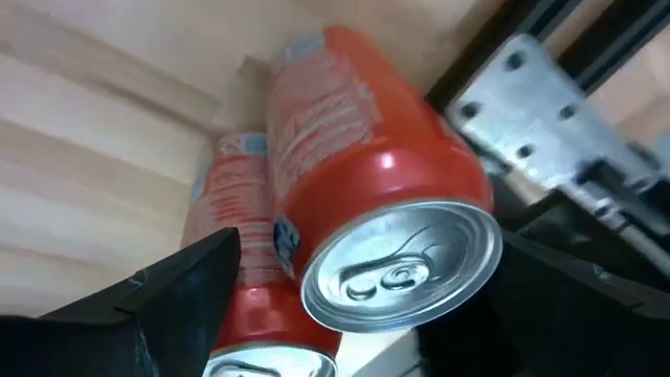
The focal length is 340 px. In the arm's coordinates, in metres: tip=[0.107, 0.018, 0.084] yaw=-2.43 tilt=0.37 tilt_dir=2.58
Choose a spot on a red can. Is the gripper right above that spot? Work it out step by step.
Red can: pixel (389, 245)
Where the gripper would land: (366, 246)
Error right in the picture ≈ 0.002 m
Error up in the picture ≈ 0.016 m
Picture right, in the arm's axes = (cos(yaw), sin(yaw)) = (cos(-2.43), sin(-2.43)) = (-0.757, -0.653)
Picture up, in the arm's axes = (-sin(yaw), cos(yaw)) = (0.653, -0.757)
Move = error right · picture right + error up · picture up = 0.002 · (-0.757, -0.653) + 0.016 · (0.653, -0.757) = (0.009, -0.013) m
Goal = tip + move = (0.107, 0.018) + (0.009, -0.013) = (0.116, 0.005) m
Length of the move = √(0.009² + (-0.013)²) = 0.016 m
Lined up (within 0.02 m)? 0.016 < 0.02, so yes
